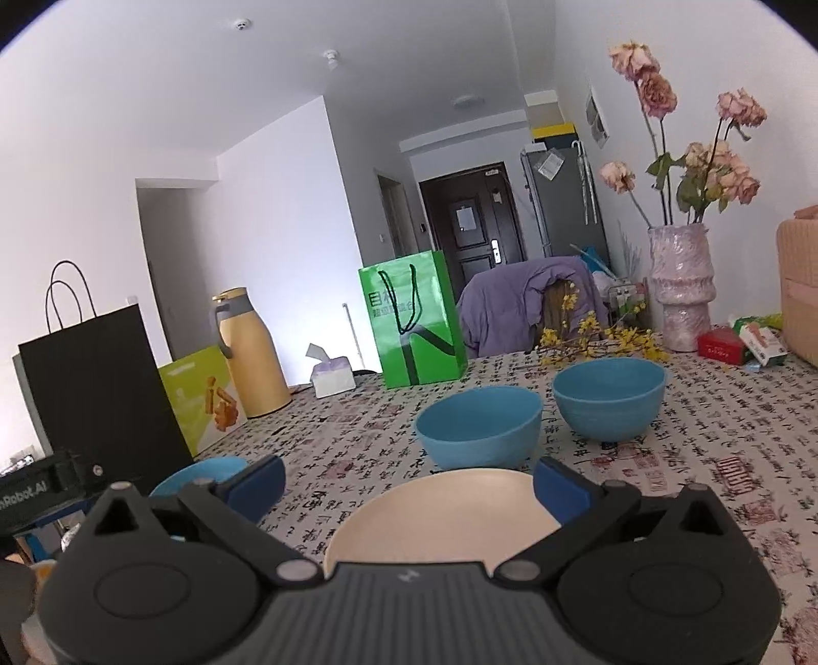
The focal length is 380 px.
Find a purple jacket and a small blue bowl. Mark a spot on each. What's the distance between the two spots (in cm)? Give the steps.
Purple jacket: pixel (501, 303), depth ≈ 140.7 cm
Small blue bowl: pixel (495, 421), depth ≈ 49.3 cm
Gap across the image ≈ 39.6 cm
Depth gap = 140.7 - 49.3 = 91.4 cm
Total distance = sqrt(gap across the image^2 + depth gap^2) = sqrt(39.6^2 + 91.4^2) = 99.6 cm
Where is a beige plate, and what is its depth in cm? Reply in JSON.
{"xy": [484, 515], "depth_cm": 35.1}
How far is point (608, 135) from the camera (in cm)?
179.4
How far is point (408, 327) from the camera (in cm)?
82.0
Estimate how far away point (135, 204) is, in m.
2.37
